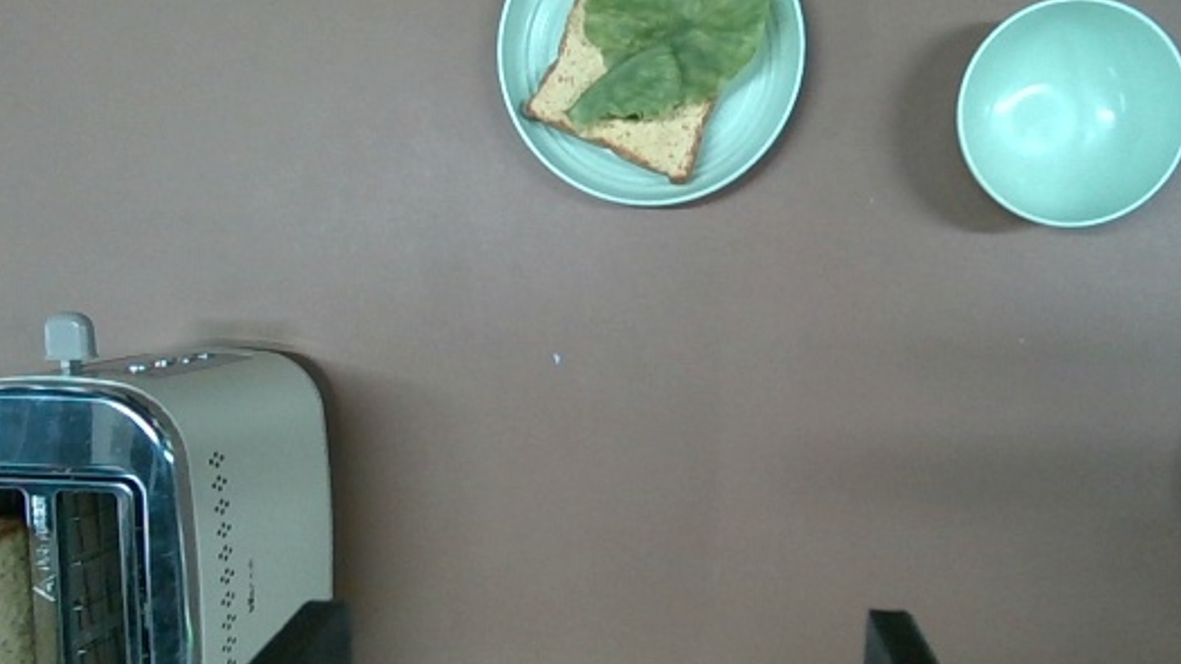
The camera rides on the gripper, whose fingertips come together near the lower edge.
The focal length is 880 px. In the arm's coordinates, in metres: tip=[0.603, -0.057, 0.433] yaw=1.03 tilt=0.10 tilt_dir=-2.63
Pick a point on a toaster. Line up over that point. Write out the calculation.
Toaster: at (165, 476)
Where the gripper would land: (705, 393)
Error right in the picture ≈ -0.272 m
Error up in the picture ≈ -0.021 m
Picture right, in the arm's axes = (cos(yaw), sin(yaw)) = (cos(1.03), sin(1.03)) = (0.515, 0.857)
Picture up, in the arm's axes = (-sin(yaw), cos(yaw)) = (-0.857, 0.515)
Move = error right * picture right + error up * picture up = -0.272 * (0.515, 0.857) + (-0.021) * (-0.857, 0.515) = (-0.122, -0.244) m
Target = tip + move = (0.603, -0.057) + (-0.122, -0.244) = (0.481, -0.301) m
Distance to move = sqrt((-0.122)^2 + (-0.244)^2) = 0.273 m
Lined up to begin with (within 0.02 m)? 0.273 >= 0.02, so no
